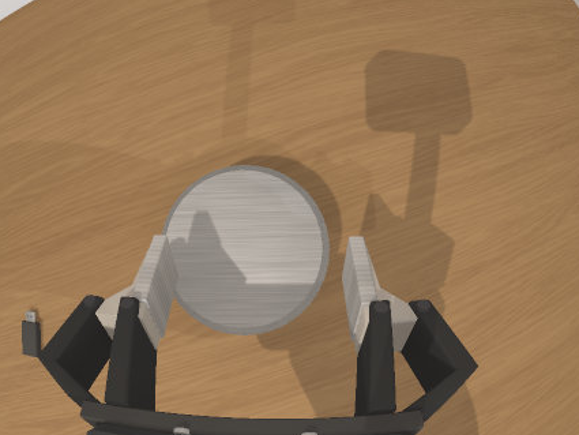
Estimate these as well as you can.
So how far away from us is the plug located at (x=30, y=336) in this picture, in centimeters?
Approx. 18.6 cm.
What's the distance from my viewpoint to the surface at (x=320, y=153), in centimeters?
Approx. 21.7 cm.
how much further is the surface at (x=293, y=59) than the can located at (x=247, y=250) from the cam
[centimeters]
Approx. 5.8 cm.
How far does the surface at (x=560, y=0) lie from the point of view of this shot, in centimeters?
Approx. 25.4 cm.
how much further back is the surface at (x=116, y=242) compared to the surface at (x=187, y=273)
[centimeters]
Approx. 3.7 cm.
What's the range from the camera to the surface at (x=262, y=29), in centimeters?
Approx. 23.3 cm.
Any idea how far the surface at (x=187, y=273) is from the can located at (x=247, y=250), in centimeters?
Approx. 3.1 cm.
